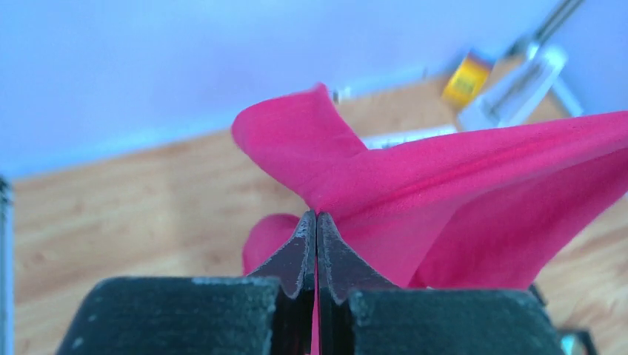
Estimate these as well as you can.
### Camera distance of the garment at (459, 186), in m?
about 0.17m

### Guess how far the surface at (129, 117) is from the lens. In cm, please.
about 54cm

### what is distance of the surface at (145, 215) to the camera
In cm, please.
about 54cm

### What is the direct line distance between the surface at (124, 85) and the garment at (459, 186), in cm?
about 51cm

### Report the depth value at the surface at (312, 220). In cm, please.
about 13cm

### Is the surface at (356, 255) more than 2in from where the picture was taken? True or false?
true

